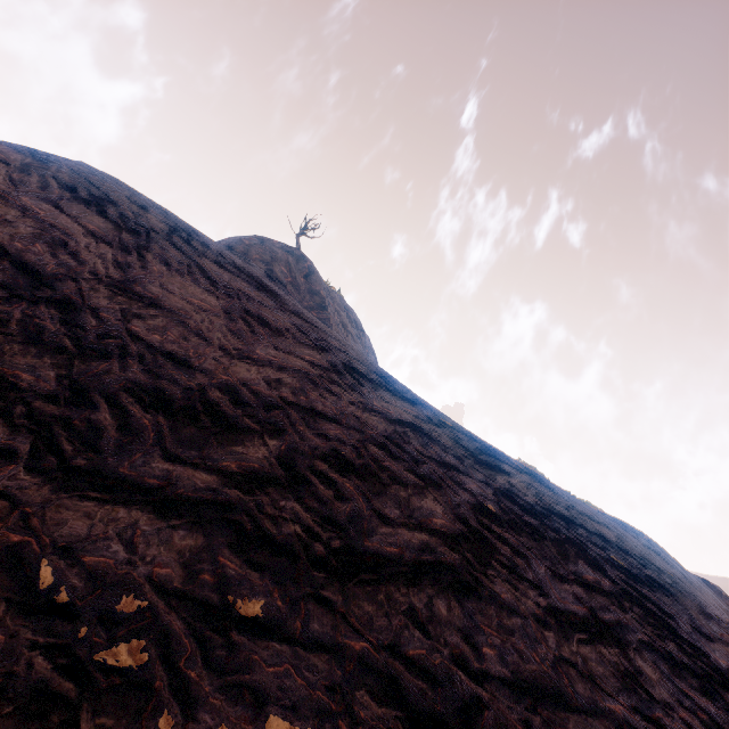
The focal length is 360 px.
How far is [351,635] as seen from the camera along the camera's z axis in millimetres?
3473

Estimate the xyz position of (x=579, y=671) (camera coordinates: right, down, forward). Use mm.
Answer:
(2469, 3530, 4191)

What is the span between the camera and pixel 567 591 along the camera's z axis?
552cm

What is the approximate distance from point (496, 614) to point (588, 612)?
1.90 meters

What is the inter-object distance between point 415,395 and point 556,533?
5.82 meters

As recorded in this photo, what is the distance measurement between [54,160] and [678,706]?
1727cm

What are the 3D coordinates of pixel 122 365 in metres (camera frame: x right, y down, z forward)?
(-3.89, 0.01, 5.86)

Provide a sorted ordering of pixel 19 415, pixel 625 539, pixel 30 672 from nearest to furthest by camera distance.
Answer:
pixel 30 672
pixel 19 415
pixel 625 539

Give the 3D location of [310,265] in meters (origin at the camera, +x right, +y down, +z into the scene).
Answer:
(-4.03, -7.34, 27.17)

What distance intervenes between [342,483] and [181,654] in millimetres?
3111

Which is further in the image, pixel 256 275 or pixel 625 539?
pixel 256 275

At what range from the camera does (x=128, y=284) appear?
7.91m

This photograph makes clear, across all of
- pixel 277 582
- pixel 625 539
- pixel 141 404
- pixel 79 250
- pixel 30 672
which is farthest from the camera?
pixel 625 539

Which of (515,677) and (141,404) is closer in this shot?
(515,677)

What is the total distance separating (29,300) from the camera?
5.93 m

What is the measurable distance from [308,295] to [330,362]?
1643 cm

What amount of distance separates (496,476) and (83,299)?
920 centimetres

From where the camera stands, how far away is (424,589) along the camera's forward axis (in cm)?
437

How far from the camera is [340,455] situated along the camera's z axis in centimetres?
624

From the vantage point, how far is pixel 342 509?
5090 mm

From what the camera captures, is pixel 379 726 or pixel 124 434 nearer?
pixel 379 726

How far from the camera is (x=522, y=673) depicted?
3807 millimetres

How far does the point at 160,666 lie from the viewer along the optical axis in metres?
2.54
